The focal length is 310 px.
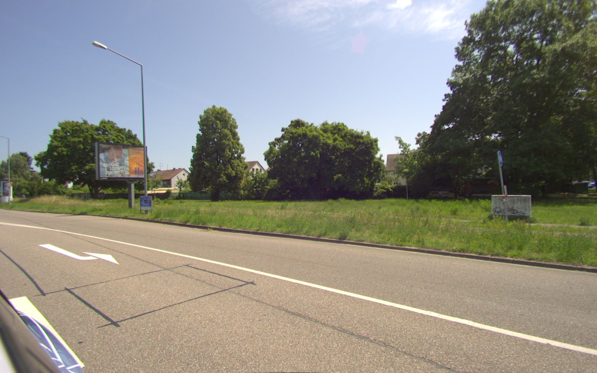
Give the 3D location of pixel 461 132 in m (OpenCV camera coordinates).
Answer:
(17.08, -5.21, 31.59)

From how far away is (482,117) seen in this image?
3179 centimetres

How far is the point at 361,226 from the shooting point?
11.5m

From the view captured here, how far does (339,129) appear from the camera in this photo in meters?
38.1

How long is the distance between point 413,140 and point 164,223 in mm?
28015

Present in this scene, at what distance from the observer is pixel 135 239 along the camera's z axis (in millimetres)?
10915

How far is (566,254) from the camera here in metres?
6.26

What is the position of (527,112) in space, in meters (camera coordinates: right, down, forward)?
(22.24, -6.77, 29.57)

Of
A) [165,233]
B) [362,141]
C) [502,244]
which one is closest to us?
[502,244]

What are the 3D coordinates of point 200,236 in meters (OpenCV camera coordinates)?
(-3.50, 1.86, 11.65)

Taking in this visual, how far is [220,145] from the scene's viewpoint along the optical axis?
156 feet

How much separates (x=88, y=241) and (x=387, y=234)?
9954mm

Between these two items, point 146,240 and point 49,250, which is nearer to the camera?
point 49,250

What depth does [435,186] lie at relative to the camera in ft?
142

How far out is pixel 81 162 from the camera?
178 ft

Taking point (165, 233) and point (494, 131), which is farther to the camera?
point (494, 131)

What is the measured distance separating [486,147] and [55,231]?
33.8 m

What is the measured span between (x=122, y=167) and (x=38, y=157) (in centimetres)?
4289

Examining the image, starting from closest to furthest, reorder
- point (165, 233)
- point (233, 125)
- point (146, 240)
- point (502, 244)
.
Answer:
point (502, 244) < point (146, 240) < point (165, 233) < point (233, 125)

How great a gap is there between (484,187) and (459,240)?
131 feet

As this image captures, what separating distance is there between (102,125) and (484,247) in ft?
214

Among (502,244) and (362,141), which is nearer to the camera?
(502,244)

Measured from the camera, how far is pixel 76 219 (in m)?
20.9
